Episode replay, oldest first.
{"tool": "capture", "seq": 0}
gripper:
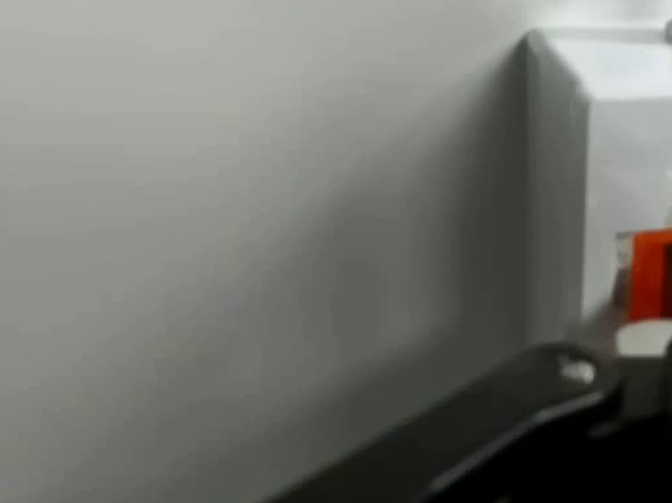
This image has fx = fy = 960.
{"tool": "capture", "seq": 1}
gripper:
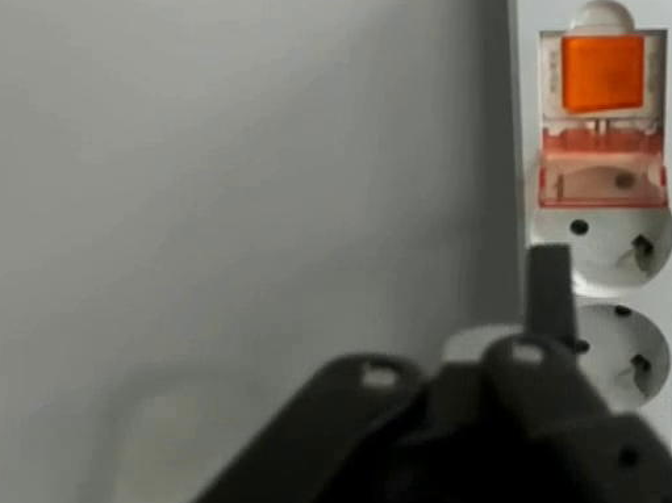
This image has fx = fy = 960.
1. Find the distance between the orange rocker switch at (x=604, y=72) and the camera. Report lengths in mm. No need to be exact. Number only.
242
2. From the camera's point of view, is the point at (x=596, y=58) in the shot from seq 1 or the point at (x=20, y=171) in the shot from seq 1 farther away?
point at (x=20, y=171) in the shot from seq 1
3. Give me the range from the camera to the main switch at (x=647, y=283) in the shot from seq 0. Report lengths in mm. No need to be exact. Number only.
159
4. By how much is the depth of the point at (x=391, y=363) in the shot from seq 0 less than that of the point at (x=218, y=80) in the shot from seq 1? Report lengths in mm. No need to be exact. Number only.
95
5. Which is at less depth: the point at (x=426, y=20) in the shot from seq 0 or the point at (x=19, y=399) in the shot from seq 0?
point at (x=426, y=20) in the shot from seq 0
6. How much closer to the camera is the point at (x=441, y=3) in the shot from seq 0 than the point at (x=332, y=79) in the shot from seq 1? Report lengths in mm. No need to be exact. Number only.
122
